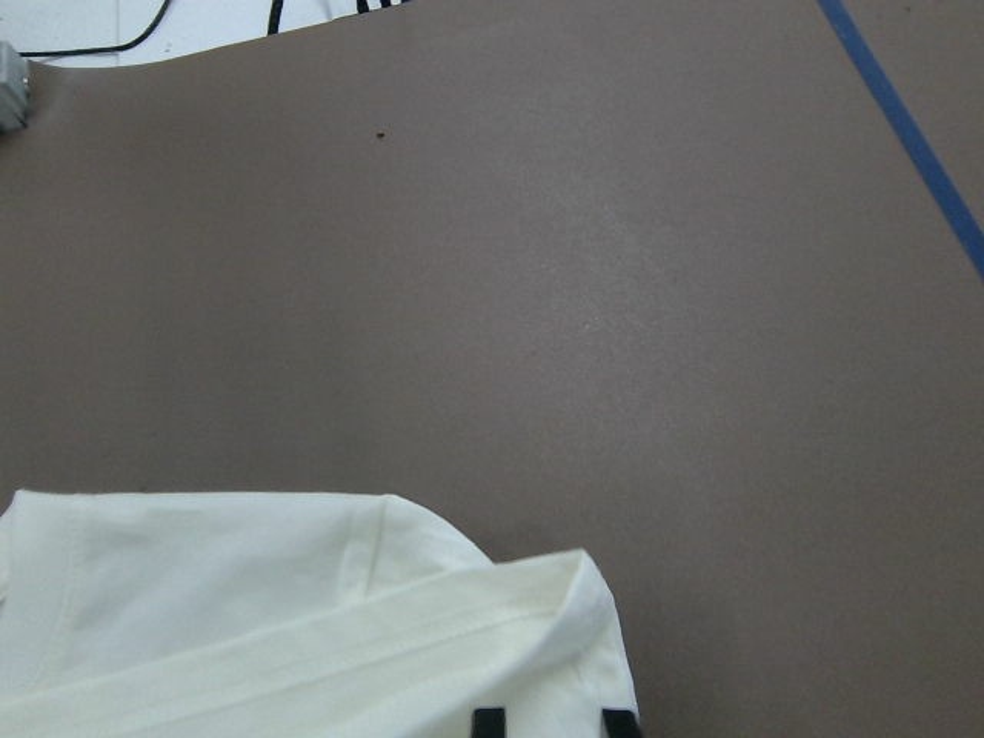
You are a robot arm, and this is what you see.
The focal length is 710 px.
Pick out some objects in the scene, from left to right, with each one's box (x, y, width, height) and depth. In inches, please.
white cloth: [0, 492, 635, 246], 9.1 in
gray metal block: [0, 42, 29, 90], 12.8 in

